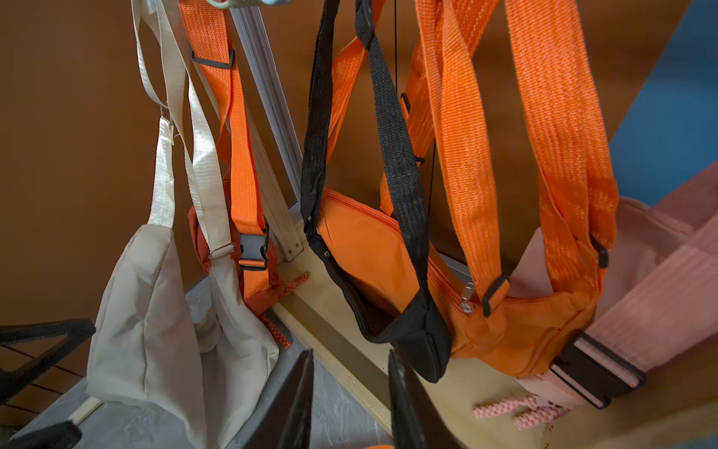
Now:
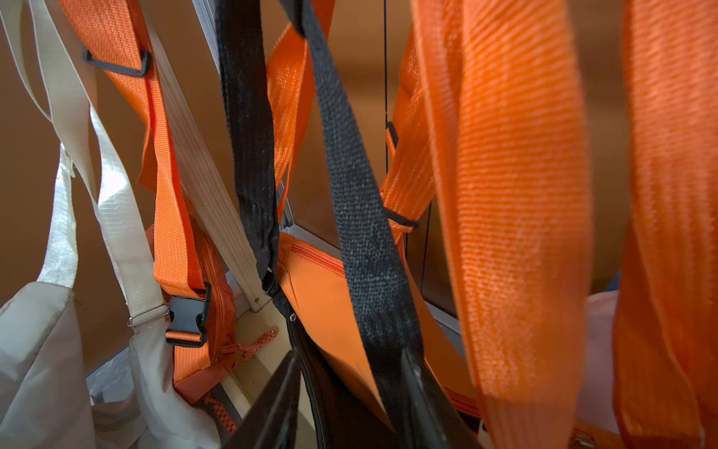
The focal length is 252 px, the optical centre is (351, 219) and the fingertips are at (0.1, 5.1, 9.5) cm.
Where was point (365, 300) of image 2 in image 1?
[397, 188]
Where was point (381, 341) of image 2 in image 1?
[405, 210]
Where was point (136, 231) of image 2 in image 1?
[216, 185]
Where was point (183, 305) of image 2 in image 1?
[250, 240]
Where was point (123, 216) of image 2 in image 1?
[209, 172]
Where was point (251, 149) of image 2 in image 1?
[318, 113]
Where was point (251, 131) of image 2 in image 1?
[321, 101]
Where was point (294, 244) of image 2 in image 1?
[329, 193]
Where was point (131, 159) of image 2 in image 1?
[215, 130]
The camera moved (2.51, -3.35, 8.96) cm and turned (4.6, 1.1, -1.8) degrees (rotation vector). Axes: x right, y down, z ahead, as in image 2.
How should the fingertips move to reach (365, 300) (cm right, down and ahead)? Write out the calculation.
In image 1: (397, 188)
Lens distortion: small, but non-square pixels can throw off triangulation
Depth ≈ 9.3 cm
Right of the camera ≈ 0.5 cm
Down from the camera ≈ 2.8 cm
Offset = (right, down, depth) - fingertips = (0.5, 2.8, 9.3) - (0.1, 5.1, 9.5) = (0.4, -2.3, -0.2) cm
If I closed now, would that point be between the fingertips? no
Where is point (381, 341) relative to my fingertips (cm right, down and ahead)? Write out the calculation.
In image 1: (405, 210)
Lens distortion: small
Corrected for the turn = (405, 210) rotated by (-4.6, -1.1, 1.8) degrees = (400, 232)
Shift in y = 232 - 341 = -109 px
Pixels from centre = 232 - 219 = 13 px
Depth = (focal length × move down - pixels from centre × move ahead) / shift = (252 × (-3.35) - 13 × 8.96) / (-109) = (-844.2 - 116.48) / (-109) = -960.68 / (-109) = 8.8 cm
Right of the camera ≈ 1.1 cm
Down from the camera ≈ 4.0 cm
Offset = (right, down, depth) - fingertips = (1.1, 4.0, 8.8) - (0.1, 5.1, 9.5) = (1.0, -1.1, -0.7) cm
If I closed now, would that point be between the fingertips? maybe
